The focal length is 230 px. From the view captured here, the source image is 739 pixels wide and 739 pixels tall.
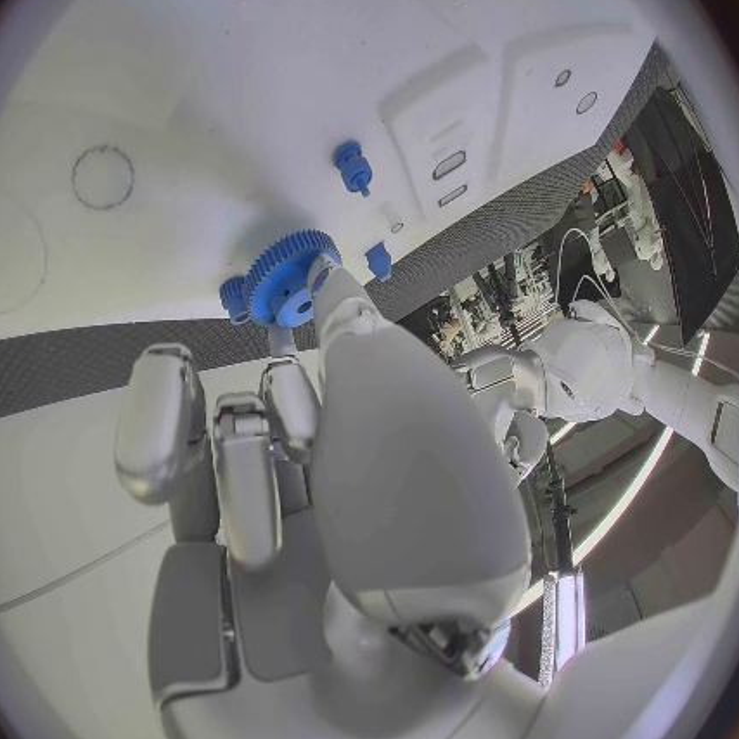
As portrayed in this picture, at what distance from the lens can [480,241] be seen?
339mm

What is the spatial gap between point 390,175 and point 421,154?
0.022m

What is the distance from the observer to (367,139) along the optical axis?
93mm

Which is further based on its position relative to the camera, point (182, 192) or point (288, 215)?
point (288, 215)

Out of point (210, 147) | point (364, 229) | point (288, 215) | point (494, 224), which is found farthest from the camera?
point (494, 224)

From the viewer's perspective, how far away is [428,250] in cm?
28.4

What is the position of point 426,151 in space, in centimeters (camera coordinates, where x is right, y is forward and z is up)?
(3.4, 10.7, 9.6)

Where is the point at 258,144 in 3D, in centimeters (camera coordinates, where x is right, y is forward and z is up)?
(-4.1, 6.8, 7.0)

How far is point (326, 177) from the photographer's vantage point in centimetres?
10.4

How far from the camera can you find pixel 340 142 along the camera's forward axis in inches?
3.45

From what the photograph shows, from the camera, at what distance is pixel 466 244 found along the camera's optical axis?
1.075ft

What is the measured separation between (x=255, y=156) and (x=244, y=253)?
0.060 m

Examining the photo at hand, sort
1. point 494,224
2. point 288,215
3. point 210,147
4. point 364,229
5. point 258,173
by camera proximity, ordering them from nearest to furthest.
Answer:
point 210,147 < point 258,173 < point 288,215 < point 364,229 < point 494,224

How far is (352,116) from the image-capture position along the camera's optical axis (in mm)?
77

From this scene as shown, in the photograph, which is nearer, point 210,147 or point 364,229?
point 210,147

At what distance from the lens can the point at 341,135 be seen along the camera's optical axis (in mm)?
85

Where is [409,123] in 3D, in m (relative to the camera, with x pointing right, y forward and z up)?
(0.021, 0.087, 0.092)

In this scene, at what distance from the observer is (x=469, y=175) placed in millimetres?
146

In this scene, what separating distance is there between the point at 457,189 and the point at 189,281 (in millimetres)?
197

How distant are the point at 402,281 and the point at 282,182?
28.0cm

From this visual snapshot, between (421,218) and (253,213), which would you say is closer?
(253,213)

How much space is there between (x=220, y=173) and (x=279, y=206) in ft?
0.127

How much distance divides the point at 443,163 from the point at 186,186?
0.139 meters
